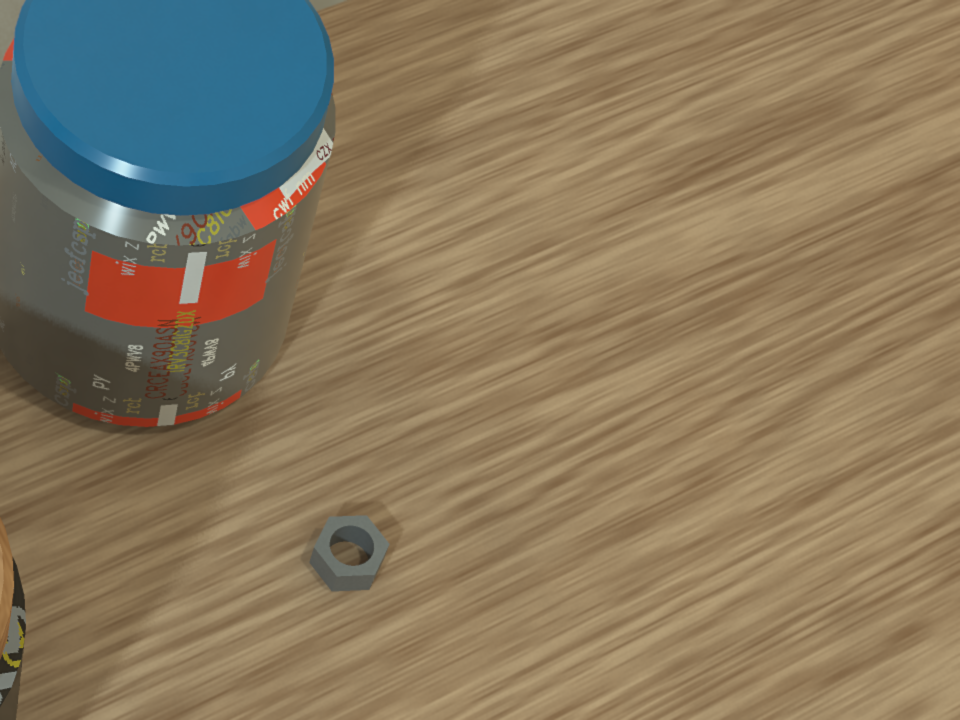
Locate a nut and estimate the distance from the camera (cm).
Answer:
(358, 536), 61.6 cm

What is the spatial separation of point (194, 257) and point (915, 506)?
21.1 cm

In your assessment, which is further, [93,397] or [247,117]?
[93,397]

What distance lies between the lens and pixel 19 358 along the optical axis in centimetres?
61.3

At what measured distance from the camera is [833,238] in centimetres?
69.8

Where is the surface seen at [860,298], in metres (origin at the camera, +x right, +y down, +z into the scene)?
(0.103, -0.017, 0.689)

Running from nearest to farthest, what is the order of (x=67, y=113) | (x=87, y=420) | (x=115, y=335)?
(x=67, y=113) → (x=115, y=335) → (x=87, y=420)

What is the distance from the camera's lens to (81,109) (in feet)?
1.774

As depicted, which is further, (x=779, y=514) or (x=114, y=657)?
(x=779, y=514)

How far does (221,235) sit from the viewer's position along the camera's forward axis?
0.554m

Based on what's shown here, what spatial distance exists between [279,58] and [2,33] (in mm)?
656

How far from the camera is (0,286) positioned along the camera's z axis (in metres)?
0.601

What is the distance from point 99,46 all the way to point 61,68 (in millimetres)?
10

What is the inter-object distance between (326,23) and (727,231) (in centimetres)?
12.5

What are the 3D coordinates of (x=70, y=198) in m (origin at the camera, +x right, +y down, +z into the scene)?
(-0.089, -0.035, 0.550)

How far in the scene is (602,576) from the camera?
628mm

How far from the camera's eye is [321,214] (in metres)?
0.668

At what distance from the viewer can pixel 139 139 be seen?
21.24 inches
